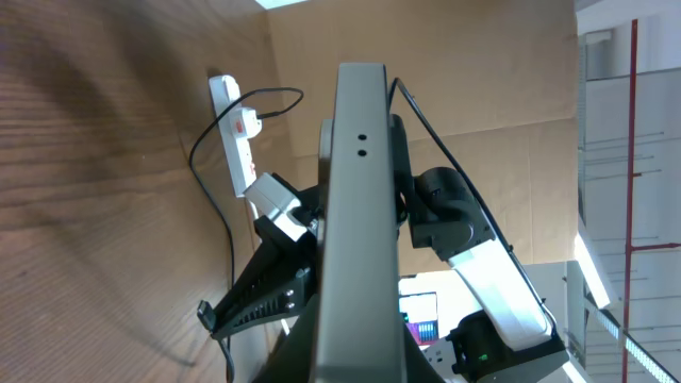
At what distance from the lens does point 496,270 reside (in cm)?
34.8

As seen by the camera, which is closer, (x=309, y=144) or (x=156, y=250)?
(x=156, y=250)

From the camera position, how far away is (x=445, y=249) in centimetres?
31.9

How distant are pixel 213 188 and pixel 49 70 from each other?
0.887 ft

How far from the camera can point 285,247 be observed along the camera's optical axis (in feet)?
0.907

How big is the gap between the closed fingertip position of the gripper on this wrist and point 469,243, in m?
0.260

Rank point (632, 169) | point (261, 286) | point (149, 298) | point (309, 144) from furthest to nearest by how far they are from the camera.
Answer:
point (632, 169) > point (309, 144) > point (149, 298) > point (261, 286)

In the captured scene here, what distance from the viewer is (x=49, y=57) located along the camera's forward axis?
28.8cm

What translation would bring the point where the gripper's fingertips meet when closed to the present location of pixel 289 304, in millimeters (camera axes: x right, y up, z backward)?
(-42, -58, -185)

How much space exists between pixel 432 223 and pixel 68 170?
317 millimetres

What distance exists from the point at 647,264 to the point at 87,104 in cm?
393.1

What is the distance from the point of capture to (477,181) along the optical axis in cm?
96.9

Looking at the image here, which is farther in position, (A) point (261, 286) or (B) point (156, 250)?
(B) point (156, 250)

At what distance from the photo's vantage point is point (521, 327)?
383mm

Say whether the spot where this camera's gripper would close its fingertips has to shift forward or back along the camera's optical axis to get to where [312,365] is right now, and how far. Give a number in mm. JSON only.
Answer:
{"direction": "back", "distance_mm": 35}

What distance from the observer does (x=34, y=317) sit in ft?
0.822

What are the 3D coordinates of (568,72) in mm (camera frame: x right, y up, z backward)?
(569, 300, -863)

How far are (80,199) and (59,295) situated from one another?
0.266ft

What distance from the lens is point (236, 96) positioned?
0.591 m

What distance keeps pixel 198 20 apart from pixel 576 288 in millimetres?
4055

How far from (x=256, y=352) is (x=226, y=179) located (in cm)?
31.0

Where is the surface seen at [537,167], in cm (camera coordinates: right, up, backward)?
(53.0, 6.6, -93.6)

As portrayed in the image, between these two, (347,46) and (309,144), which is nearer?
(347,46)

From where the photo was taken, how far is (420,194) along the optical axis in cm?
33.4

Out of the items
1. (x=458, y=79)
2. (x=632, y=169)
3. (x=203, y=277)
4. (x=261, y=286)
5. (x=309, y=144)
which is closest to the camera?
(x=261, y=286)

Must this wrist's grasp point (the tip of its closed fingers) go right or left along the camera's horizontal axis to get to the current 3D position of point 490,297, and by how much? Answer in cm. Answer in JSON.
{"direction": "right", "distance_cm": 15.7}

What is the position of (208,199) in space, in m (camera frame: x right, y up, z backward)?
(-0.203, -0.012, -0.518)
